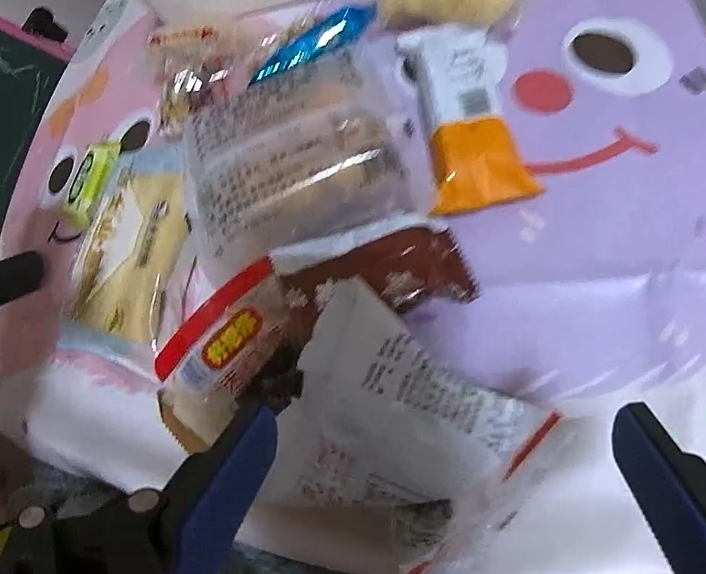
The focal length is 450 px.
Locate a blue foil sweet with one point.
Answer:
(311, 43)

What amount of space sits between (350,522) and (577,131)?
21.9 centimetres

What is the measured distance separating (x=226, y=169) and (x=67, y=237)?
0.759 ft

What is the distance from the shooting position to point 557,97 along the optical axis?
0.678 feet

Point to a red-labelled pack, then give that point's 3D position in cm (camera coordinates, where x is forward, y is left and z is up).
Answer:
(222, 341), at (18.7, 5.7, -2.3)

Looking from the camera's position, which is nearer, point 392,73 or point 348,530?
point 348,530

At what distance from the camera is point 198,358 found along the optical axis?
187 millimetres

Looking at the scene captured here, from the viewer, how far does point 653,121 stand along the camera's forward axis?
7.24 inches

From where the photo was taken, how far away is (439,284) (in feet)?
0.62

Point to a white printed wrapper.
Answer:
(413,400)

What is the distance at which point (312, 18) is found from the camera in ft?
0.95

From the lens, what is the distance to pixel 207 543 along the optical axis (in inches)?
3.00

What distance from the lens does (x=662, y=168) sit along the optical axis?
0.579 ft

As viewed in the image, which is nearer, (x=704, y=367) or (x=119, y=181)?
(x=704, y=367)

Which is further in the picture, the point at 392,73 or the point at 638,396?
the point at 392,73

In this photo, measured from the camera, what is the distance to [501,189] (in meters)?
0.19

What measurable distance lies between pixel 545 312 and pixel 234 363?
136mm

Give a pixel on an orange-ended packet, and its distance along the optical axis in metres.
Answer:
(472, 128), 0.196 metres

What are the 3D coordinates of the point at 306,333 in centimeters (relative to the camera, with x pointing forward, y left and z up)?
(18.2, 1.9, -1.9)

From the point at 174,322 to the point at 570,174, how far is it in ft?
0.75

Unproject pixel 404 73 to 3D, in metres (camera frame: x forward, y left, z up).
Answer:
(0.244, -0.026, 0.127)
